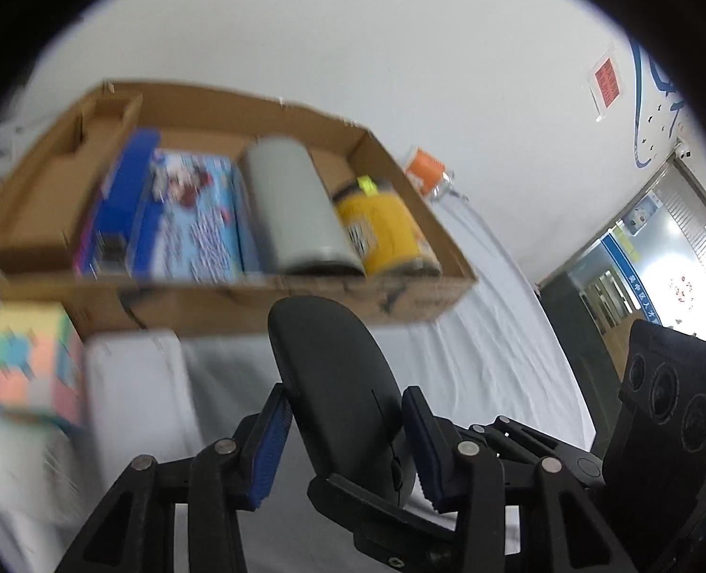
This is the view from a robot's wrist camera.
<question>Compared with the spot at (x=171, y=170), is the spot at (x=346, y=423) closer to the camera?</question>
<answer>yes</answer>
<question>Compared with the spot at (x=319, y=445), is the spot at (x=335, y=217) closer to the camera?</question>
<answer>no</answer>
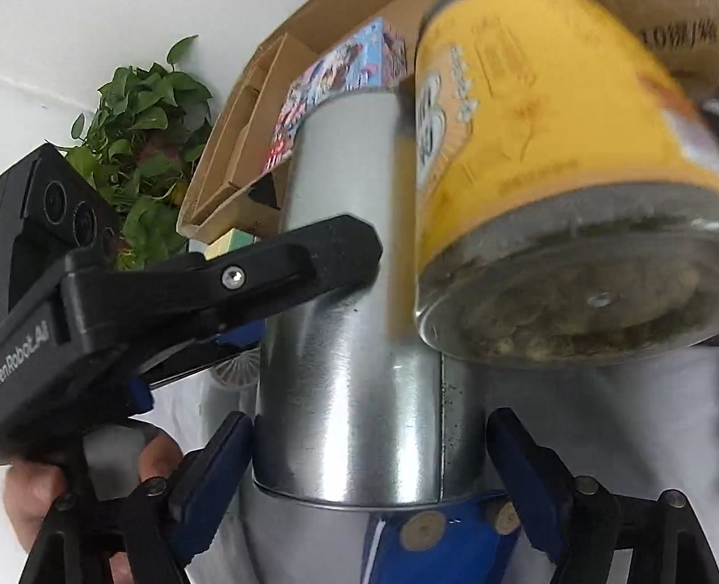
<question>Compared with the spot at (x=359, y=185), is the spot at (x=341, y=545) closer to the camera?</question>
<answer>no</answer>
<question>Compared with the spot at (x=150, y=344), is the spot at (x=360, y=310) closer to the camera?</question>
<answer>no</answer>
